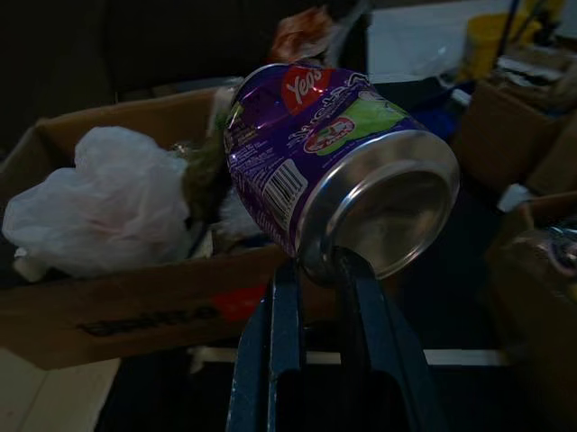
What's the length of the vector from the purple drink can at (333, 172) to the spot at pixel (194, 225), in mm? 315
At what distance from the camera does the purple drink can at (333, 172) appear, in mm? 103
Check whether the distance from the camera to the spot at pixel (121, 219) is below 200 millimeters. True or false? false
